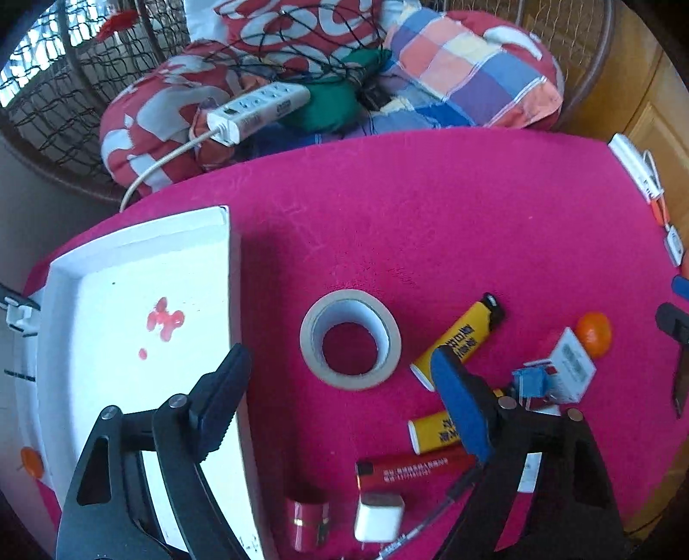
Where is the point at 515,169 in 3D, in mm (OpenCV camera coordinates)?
(188, -122, 222)

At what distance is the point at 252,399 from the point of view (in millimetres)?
157

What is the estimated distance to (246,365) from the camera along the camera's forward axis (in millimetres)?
100

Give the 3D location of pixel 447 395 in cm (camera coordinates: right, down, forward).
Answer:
(3.9, 4.2, 8.7)

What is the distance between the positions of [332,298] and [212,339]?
10.1cm

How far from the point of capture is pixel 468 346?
15.3 centimetres

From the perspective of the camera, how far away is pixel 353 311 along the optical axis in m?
0.15

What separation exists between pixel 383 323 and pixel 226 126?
0.803 ft

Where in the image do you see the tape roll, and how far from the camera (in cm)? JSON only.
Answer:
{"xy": [350, 339], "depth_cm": 17.1}

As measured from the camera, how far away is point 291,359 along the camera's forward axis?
0.17 meters

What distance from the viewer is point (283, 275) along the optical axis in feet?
0.62

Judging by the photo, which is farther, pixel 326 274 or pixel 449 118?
pixel 449 118

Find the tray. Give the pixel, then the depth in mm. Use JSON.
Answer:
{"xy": [129, 259], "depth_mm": 192}

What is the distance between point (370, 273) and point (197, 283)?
0.13 meters

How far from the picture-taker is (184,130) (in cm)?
22.3

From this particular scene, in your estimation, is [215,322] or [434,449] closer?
[434,449]

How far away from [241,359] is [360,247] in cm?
12.4

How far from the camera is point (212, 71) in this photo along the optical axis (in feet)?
0.89

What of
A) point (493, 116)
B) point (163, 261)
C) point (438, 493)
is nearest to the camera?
point (438, 493)
